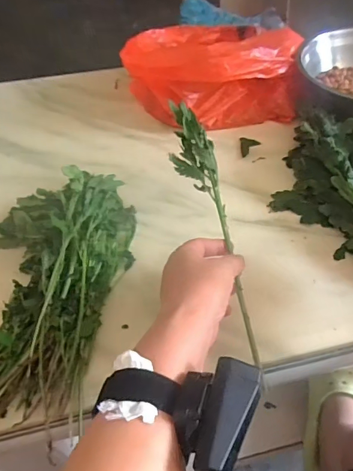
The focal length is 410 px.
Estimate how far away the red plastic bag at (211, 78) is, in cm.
68.0
